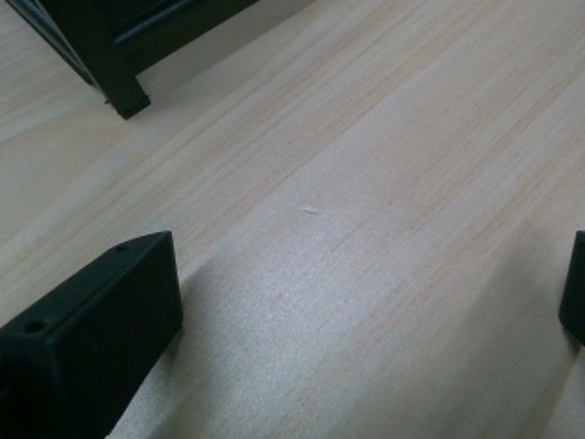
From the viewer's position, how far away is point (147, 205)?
16.9 centimetres

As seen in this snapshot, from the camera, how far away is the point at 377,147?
173 mm

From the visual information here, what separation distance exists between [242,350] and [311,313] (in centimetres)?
2.7

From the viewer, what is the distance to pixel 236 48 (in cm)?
20.4

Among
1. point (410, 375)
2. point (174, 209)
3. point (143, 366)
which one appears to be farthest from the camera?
point (174, 209)

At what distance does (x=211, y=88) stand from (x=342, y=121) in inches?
2.58

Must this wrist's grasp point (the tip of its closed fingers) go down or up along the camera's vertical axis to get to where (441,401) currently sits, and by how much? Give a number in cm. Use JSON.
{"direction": "down", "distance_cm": 5.3}

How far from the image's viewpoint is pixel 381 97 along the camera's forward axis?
0.184m

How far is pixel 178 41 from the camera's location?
0.665 ft

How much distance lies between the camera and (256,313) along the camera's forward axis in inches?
5.73

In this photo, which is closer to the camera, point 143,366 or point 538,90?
point 143,366

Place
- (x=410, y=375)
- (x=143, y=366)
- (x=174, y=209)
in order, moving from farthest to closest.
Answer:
(x=174, y=209) > (x=410, y=375) > (x=143, y=366)

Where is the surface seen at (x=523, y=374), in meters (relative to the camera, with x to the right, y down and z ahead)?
(0.079, 0.053, 0.128)

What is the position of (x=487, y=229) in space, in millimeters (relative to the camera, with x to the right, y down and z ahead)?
(78, 4, 152)

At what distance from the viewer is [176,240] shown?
16.1 cm

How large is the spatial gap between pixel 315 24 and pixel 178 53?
0.072m

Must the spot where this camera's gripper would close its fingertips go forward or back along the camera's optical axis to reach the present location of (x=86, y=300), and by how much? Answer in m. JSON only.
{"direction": "back", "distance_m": 0.039}

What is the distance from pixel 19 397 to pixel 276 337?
0.279ft

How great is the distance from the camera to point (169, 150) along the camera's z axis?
0.590ft

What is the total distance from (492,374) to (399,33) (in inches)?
6.53

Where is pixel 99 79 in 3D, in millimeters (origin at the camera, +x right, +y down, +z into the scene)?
(-78, -57, 169)

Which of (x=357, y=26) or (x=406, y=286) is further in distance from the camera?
(x=357, y=26)

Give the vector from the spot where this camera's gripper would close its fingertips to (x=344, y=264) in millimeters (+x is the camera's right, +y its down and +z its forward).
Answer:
(-1, 10, 39)

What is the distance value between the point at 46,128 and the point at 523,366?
21.9 cm

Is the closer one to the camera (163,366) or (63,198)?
(163,366)

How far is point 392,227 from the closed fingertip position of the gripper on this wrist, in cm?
4.8

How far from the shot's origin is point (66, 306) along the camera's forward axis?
7.1 centimetres
